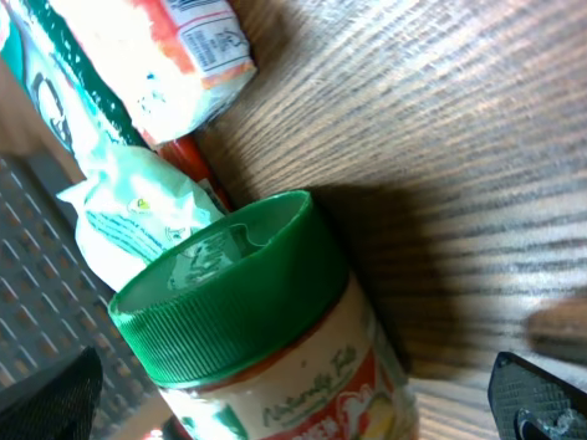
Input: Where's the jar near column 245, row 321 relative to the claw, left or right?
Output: left
